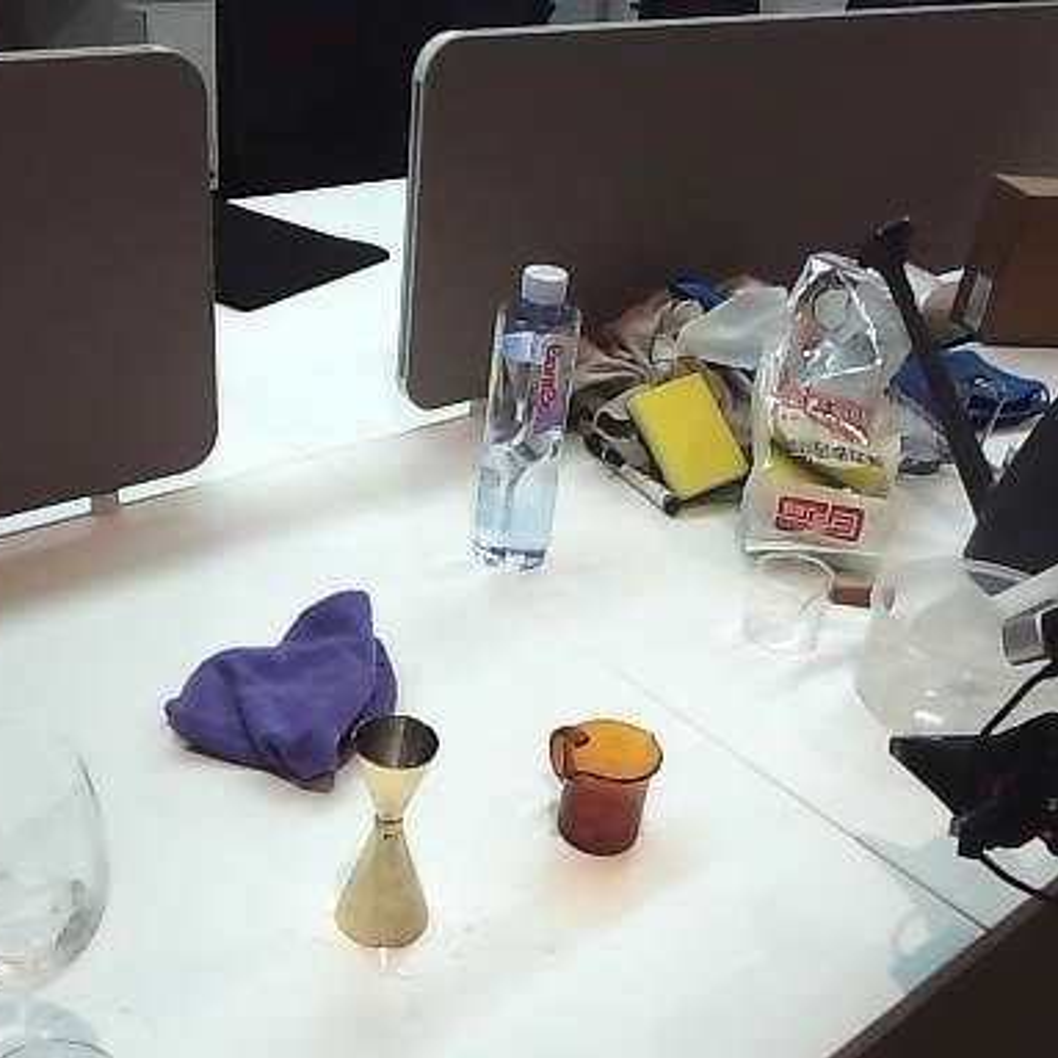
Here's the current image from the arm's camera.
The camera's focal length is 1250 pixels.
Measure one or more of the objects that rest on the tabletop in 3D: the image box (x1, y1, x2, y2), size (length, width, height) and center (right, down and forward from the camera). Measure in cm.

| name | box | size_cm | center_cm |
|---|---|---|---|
| gold metal jigger | [334, 715, 439, 948] | [4.7, 4.2, 12.2] | [-7.3, 16.4, 64.6] |

